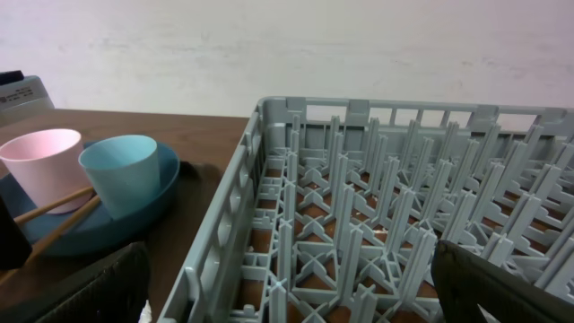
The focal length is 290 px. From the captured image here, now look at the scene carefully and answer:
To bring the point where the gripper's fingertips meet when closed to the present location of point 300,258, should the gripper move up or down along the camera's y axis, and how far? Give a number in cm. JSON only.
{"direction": "down", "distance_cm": 6.2}

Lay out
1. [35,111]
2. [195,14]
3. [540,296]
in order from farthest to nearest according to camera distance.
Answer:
[195,14]
[35,111]
[540,296]

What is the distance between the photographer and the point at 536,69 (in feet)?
1.676

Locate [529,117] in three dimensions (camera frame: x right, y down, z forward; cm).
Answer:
(41.8, -7.4, 49.1)

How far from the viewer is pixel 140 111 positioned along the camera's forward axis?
0.638 metres

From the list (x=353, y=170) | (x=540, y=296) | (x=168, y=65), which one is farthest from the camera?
(x=168, y=65)

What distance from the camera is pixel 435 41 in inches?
20.00

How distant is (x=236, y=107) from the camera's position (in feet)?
2.002

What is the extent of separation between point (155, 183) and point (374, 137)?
307 mm

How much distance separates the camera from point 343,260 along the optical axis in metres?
0.237

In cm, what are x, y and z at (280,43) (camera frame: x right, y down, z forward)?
(-0.8, -21.6, 53.7)

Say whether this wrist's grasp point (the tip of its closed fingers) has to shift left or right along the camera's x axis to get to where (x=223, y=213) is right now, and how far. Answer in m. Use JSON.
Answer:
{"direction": "left", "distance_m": 0.047}

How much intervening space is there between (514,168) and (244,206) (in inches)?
13.75

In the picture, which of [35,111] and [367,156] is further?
[367,156]

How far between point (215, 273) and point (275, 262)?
0.087m

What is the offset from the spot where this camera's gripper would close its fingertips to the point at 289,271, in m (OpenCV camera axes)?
(0.004, 0.060, 0.154)

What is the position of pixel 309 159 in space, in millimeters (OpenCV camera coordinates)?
(39, -2, 441)

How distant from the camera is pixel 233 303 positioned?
0.246 metres

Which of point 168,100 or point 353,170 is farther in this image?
point 168,100

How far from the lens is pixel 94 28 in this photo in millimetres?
558

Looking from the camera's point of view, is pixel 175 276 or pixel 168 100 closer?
pixel 175 276

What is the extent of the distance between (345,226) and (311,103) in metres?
0.212

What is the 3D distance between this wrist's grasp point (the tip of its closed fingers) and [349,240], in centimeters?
14.2

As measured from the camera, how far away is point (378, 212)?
0.340m

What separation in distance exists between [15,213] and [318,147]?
15.33 inches

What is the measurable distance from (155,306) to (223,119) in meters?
0.414

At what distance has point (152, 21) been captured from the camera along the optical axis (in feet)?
1.779
